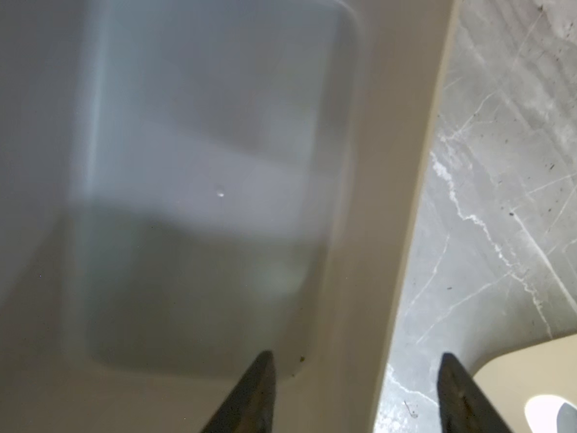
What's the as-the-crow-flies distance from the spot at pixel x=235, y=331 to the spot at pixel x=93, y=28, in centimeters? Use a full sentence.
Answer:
The distance of the spot at pixel x=235, y=331 from the spot at pixel x=93, y=28 is about 13.9 centimeters.
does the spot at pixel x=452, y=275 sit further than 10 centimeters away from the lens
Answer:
yes
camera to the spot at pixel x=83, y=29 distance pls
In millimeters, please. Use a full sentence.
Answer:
The z-distance from the camera to the spot at pixel x=83, y=29 is 147 millimeters.
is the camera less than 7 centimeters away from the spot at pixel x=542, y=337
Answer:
no
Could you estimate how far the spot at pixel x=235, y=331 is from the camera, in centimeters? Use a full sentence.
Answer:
From the viewpoint of this photo, the spot at pixel x=235, y=331 is 17.3 centimeters away.
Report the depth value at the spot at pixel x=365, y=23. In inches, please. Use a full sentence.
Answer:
The z-distance from the camera to the spot at pixel x=365, y=23 is 5.5 inches.
